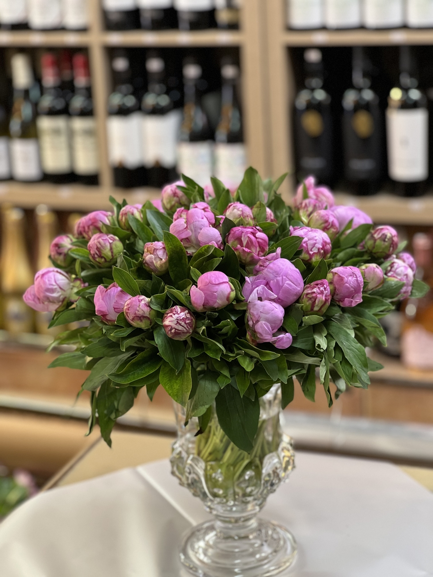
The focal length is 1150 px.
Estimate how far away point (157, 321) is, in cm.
124.5
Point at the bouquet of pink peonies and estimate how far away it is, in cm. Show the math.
Position in the image: (223, 298)
Edge pixels: (27, 303), (423, 283)
Span in the image = √((423 - 27)² + (303 - 283)²) = 397 px
Real span ≈ 43.8 cm
Depth = focal length × real span / span in the image = 1150 × 43.8 / 397 = 126.9 cm
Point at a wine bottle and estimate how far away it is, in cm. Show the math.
Position in the image: (408, 130)
Edge pixels: (406, 46), (409, 195)
Span in the image = √((409 - 406)² + (195 - 46)²) = 149 px
Real span ≈ 30.7 cm
Depth = focal length × real span / span in the image = 1150 × 30.7 / 149 = 236.9 cm
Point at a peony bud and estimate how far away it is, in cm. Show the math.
Position in the image: (275, 284)
Edge pixels: (242, 291), (302, 278)
Span in the image = √((302 - 242)² + (291 - 278)²) = 61 px
Real span ≈ 6.7 cm
Depth = focal length × real span / span in the image = 1150 × 6.7 / 61 = 126.3 cm
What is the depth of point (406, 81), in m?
2.405
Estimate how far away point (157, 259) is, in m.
1.262
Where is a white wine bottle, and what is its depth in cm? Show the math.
Position in the image: (23, 123)
Edge pixels: (20, 52), (26, 180)
Span in the image = √((26 - 20)² + (180 - 52)²) = 128 px
Real span ≈ 30.8 cm
Depth = focal length × real span / span in the image = 1150 × 30.8 / 128 = 276.7 cm
